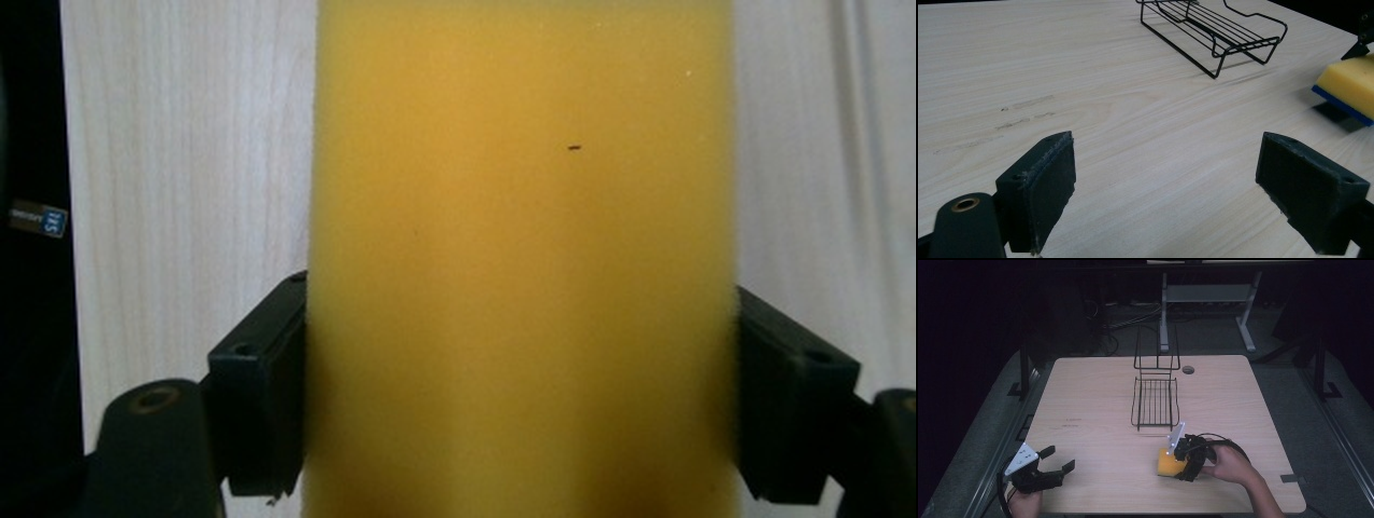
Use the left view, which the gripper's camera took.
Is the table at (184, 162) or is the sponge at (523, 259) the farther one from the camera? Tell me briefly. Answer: The table, it's more distant.
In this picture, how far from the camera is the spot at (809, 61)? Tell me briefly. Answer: Estimated at 134 millimetres.
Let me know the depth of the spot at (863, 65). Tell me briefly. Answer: Its depth is about 134 millimetres.
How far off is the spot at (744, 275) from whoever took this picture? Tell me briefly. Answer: Its depth is about 131 millimetres.
